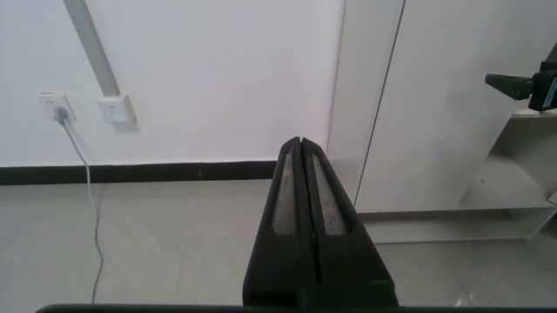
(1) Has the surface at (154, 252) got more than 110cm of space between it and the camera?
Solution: No.
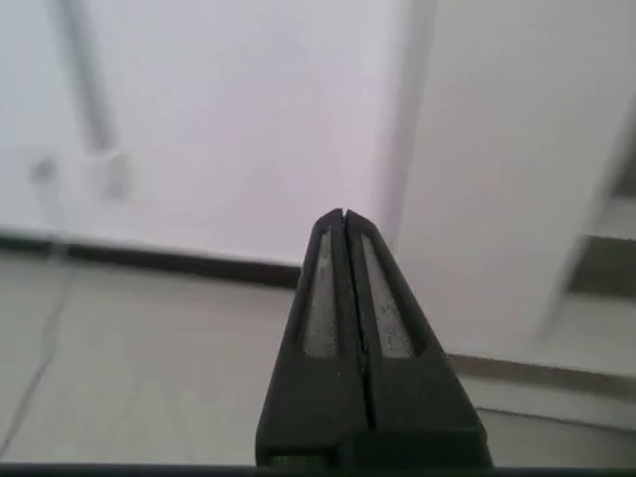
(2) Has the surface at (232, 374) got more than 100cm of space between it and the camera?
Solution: No.
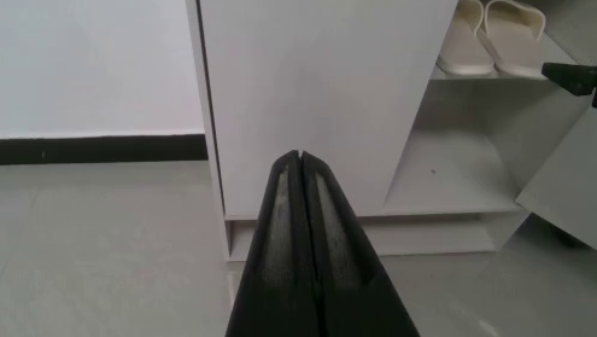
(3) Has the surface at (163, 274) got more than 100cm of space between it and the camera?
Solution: No.
